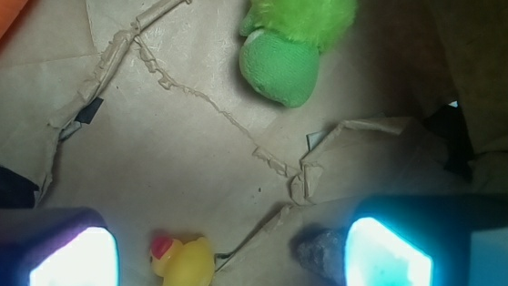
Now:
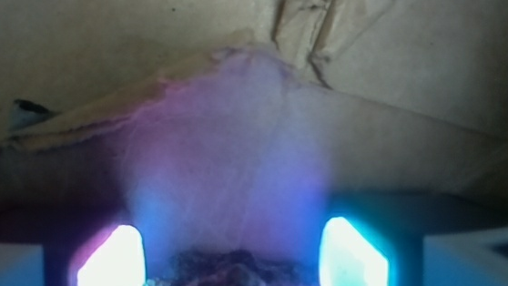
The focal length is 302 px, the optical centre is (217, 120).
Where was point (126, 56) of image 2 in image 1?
[244, 224]
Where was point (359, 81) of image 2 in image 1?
[324, 198]
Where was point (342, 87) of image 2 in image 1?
[320, 203]
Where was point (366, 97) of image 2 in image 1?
[329, 202]
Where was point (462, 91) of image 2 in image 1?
[363, 185]
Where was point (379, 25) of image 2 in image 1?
[323, 179]
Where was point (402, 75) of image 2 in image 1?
[338, 190]
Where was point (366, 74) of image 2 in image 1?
[326, 195]
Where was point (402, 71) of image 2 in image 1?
[338, 189]
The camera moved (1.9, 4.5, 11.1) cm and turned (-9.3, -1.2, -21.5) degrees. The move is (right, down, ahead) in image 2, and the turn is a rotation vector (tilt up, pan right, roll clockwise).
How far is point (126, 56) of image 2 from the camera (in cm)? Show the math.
Same point in image 1: (244, 224)
Lens distortion: small
Corrected for the turn = (244, 224) rotated by (9.3, 1.2, 21.5) degrees = (219, 176)
Disparity in y = 176 - 56 = 120 px
Pixels from centre = 176 - 120 = 56 px
Depth = (focal length * move down - pixels from centre * move ahead) / disparity = (302 * 4.5 - 56 * 11.1) / 120 = (1359 - 621.6) / 120 = 737.4 / 120 = 6.1 cm
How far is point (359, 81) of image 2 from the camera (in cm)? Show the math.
Same point in image 1: (324, 198)
Lens distortion: small
Corrected for the turn = (324, 198) rotated by (9.3, 1.2, 21.5) degrees = (301, 182)
Disparity in y = 182 - 81 = 101 px
Pixels from centre = 182 - 120 = 62 px
Depth = (focal length * move down - pixels from centre * move ahead) / disparity = (302 * 4.5 - 62 * 11.1) / 101 = (1359 - 688.2) / 101 = 670.8 / 101 = 6.6 cm
